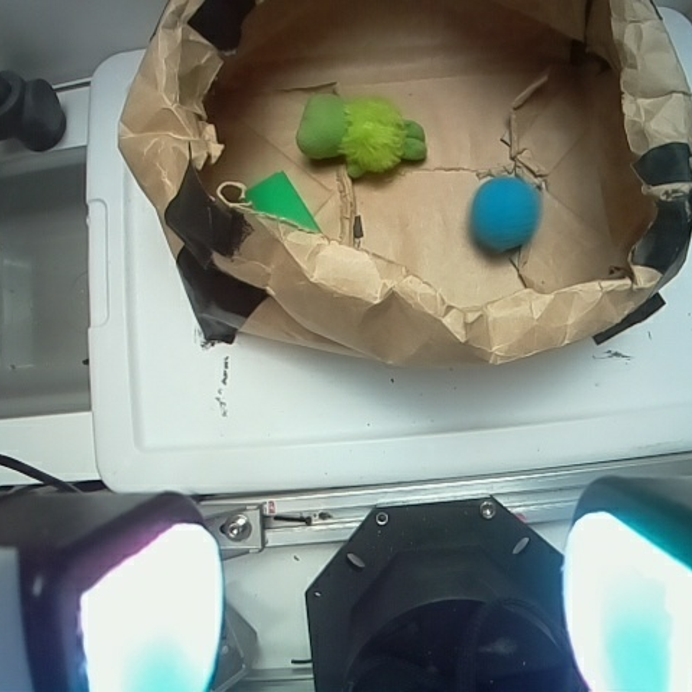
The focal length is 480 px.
- What's the end-to-end length of the green plush toy (millimeters)?
- 77 mm
- Give the 3D distance separating the green plush toy seen at (365, 130) and the blue ball seen at (506, 202). Measure in millimeters.
- 91 mm
- The blue ball: how wide (millimeters)?
- 39 mm
- Can you tell whether the green plush toy is broader than 24 mm? Yes or no?
- yes
- What is the distance between the camera and the blue ball (millimeters)?
- 270 mm
